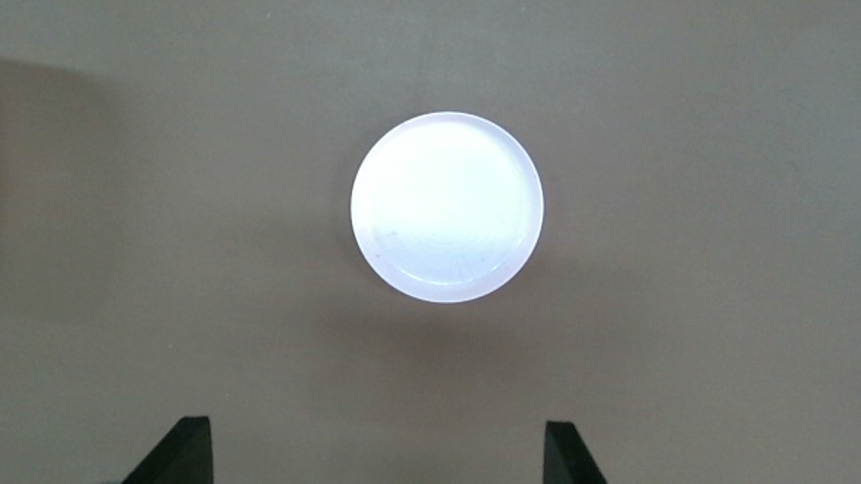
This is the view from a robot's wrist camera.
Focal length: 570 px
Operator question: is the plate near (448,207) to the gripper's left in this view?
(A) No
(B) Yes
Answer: A
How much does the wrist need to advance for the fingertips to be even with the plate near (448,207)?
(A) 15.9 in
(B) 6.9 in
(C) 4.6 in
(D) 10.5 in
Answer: A
